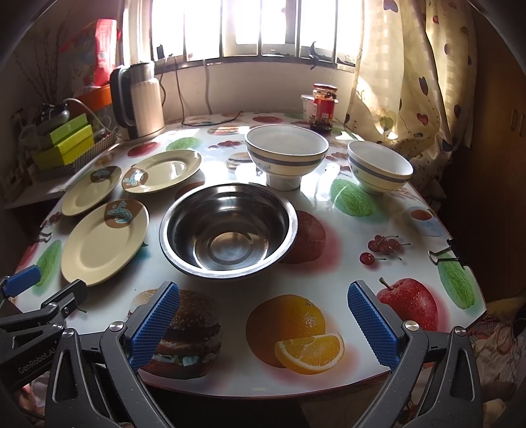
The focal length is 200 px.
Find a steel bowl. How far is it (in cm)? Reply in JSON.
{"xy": [228, 227], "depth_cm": 22.3}
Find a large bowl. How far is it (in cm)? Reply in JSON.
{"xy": [285, 155], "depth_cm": 21.6}
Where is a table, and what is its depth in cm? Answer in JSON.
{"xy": [328, 273], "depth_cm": 18.6}
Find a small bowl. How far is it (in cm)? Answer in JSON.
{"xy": [377, 171], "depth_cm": 23.1}
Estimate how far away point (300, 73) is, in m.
0.59
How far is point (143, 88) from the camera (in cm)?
38.2
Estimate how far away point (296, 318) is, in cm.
15.3
